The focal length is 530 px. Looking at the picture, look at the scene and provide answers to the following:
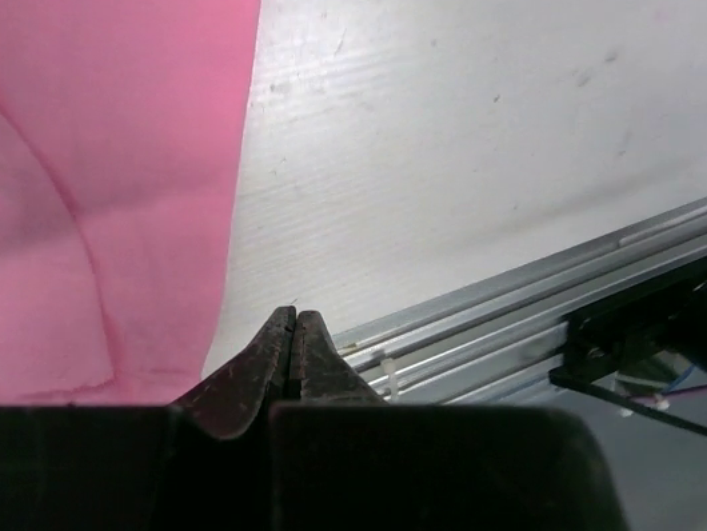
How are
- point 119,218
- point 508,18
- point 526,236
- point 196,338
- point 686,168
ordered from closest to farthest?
point 119,218
point 508,18
point 196,338
point 526,236
point 686,168

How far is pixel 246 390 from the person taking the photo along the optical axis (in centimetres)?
8.7

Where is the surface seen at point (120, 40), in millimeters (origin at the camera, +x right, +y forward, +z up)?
(-77, 168, 75)

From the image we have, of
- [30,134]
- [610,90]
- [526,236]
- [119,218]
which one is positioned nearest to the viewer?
[30,134]

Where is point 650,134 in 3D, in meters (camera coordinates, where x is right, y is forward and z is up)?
(0.158, 0.289, 0.070)

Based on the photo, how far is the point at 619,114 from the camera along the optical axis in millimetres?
273

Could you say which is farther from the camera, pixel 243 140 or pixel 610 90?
pixel 610 90

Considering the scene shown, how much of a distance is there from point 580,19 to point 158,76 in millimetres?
182

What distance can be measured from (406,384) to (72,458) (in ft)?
0.998

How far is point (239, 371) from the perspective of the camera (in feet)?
0.314

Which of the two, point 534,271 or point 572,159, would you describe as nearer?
point 572,159

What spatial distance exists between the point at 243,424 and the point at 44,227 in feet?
0.527

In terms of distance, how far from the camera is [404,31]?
20.5 centimetres

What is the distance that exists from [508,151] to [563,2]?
0.066 m

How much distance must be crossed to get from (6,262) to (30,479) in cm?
19.5

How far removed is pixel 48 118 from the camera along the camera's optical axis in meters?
0.171

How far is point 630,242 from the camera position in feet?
1.117

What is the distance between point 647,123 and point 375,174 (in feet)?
0.514

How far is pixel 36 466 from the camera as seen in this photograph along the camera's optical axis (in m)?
0.031

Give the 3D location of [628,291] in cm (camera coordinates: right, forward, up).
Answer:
(18.3, 36.0, -1.7)

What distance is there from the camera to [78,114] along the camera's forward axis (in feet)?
0.570

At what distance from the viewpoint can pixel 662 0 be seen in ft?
0.808

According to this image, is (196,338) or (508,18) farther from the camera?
(196,338)
